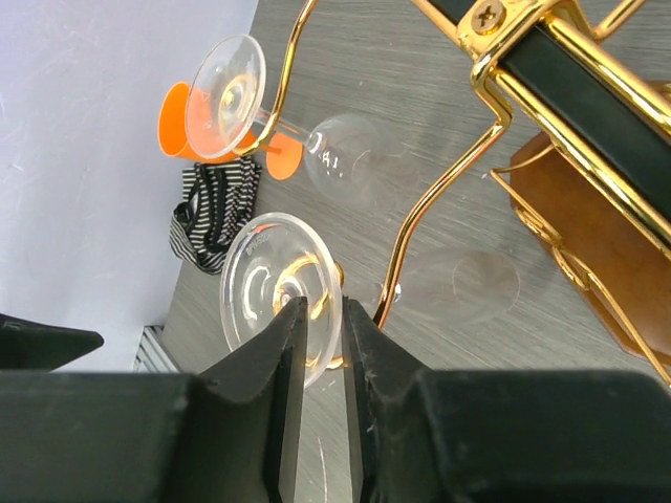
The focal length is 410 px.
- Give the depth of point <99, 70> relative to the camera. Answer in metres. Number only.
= 0.594
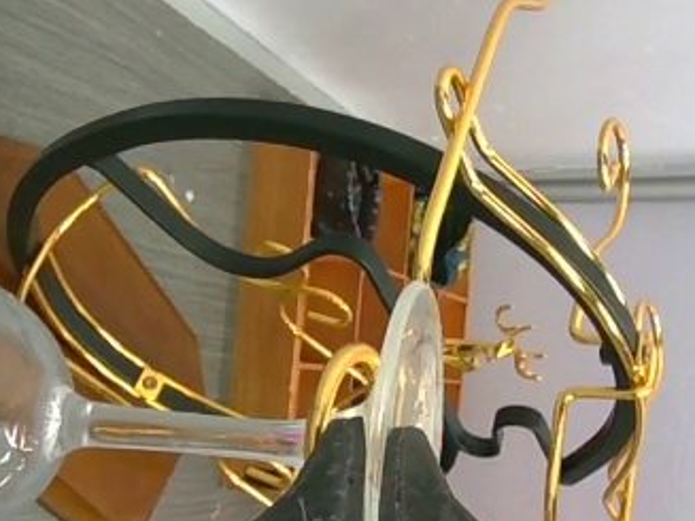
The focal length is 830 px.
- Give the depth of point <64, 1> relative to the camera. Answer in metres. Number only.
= 0.440
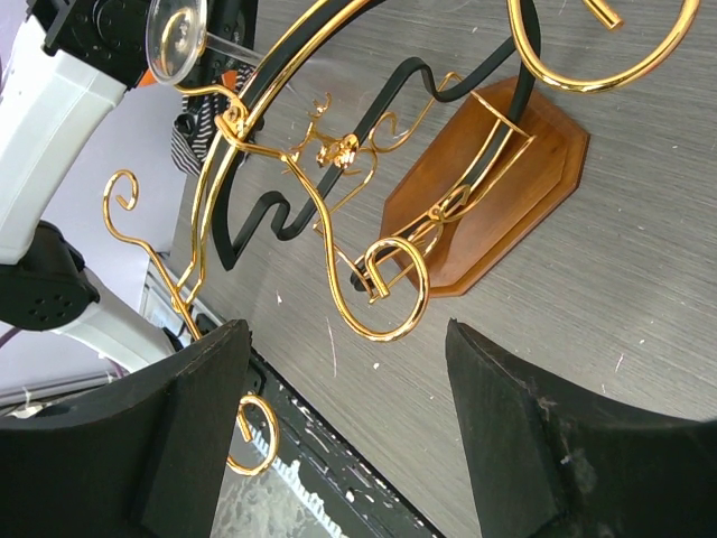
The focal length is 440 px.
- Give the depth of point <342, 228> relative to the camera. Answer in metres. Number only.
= 0.558
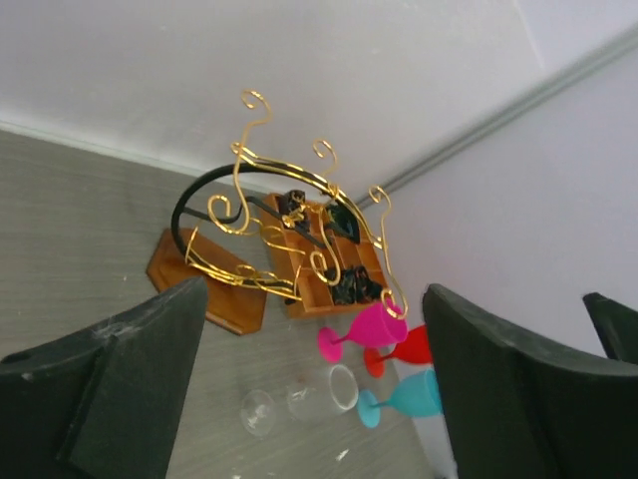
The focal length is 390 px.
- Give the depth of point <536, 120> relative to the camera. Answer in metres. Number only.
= 0.863
